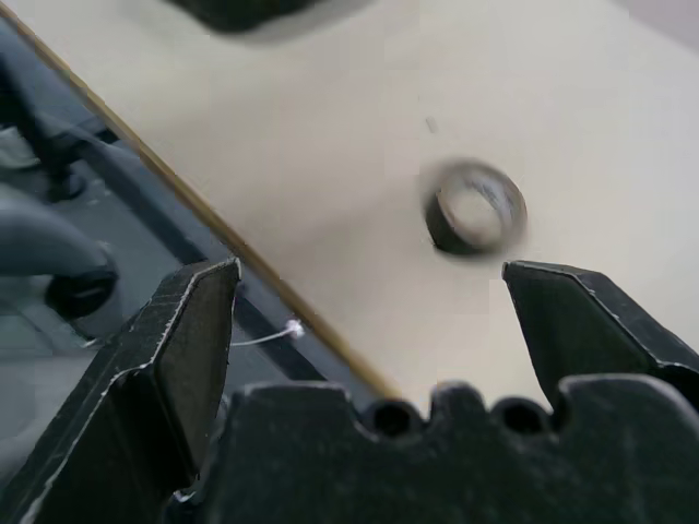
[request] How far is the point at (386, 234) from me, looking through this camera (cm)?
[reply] ~21.3 cm
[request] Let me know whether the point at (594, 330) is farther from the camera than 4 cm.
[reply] yes
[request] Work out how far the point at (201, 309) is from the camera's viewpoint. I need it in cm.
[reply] ~7.5 cm
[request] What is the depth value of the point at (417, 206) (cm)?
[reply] ~22.4 cm
